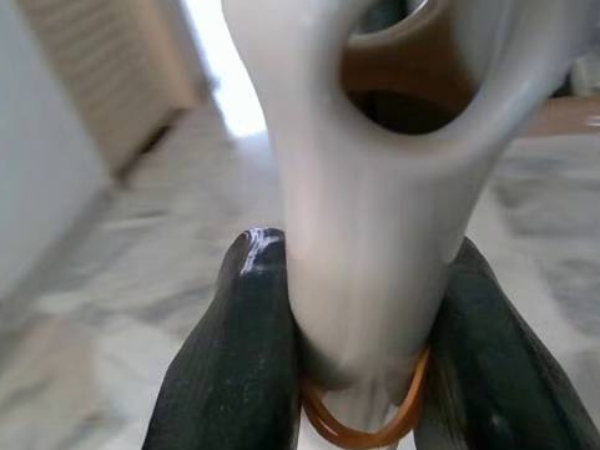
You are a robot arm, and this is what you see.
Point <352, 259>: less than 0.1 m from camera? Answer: Yep
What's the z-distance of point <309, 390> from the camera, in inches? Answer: 3
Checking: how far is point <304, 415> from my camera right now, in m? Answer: 0.08
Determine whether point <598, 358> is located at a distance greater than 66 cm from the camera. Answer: Yep
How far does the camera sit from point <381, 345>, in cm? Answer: 7
